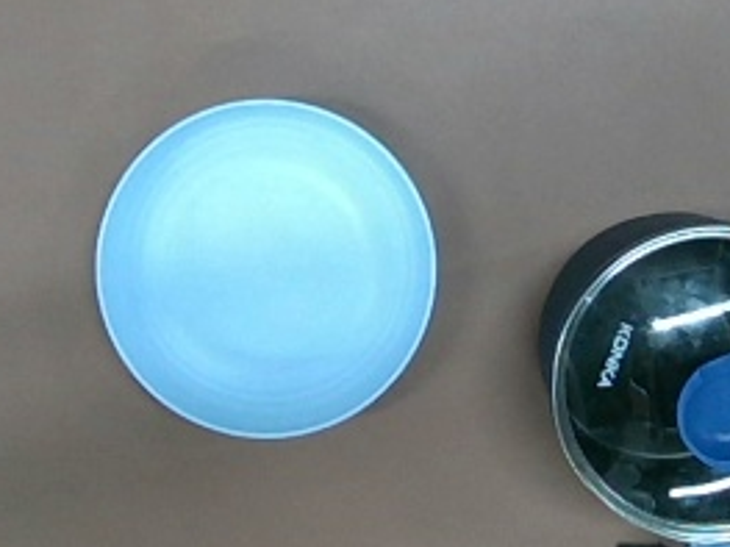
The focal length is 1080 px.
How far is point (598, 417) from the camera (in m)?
0.54
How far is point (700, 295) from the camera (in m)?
0.53
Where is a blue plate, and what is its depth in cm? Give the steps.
Pixel: (267, 254)
Edge pixels: (98, 269), (434, 269)
Size in the image = 434 - 98 = 336 px
Real size ≈ 19.6 cm
Distance from the camera = focal length * real size / size in the image = 1080 * 19.6 / 336 = 63.0 cm
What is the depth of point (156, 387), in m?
0.63
